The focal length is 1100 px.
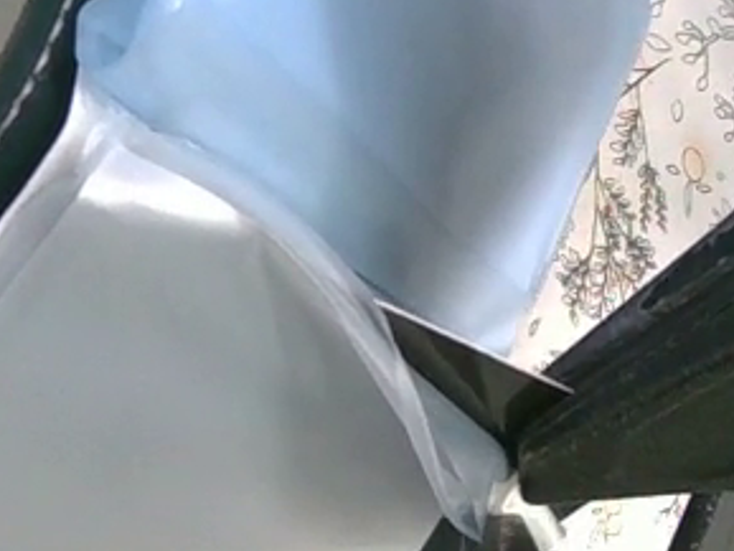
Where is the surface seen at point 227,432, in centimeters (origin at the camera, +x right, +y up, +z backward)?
(-1.7, -2.0, -13.8)

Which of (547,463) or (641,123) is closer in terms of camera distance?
(547,463)

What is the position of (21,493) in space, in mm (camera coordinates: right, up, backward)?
(-42, -27, -137)

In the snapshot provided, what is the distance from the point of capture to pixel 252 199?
0.117 metres

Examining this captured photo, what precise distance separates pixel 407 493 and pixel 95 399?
4.4cm

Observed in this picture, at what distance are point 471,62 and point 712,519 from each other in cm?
15.0

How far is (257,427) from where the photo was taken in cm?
13.8

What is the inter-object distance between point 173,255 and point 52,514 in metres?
0.044

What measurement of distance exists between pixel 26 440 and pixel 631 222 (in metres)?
0.160

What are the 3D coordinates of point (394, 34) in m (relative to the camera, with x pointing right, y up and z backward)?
(0.004, 0.028, -0.130)

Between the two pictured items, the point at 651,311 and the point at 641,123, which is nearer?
the point at 651,311

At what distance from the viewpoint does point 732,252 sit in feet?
0.402

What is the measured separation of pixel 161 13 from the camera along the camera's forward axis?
103 millimetres

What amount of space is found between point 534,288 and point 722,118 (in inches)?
5.24

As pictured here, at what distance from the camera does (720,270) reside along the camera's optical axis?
0.123 meters

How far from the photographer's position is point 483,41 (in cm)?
14.4

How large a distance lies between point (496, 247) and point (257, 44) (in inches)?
2.41

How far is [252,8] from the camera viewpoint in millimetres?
112

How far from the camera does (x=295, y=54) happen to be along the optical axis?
0.389 ft

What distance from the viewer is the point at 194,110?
0.362ft
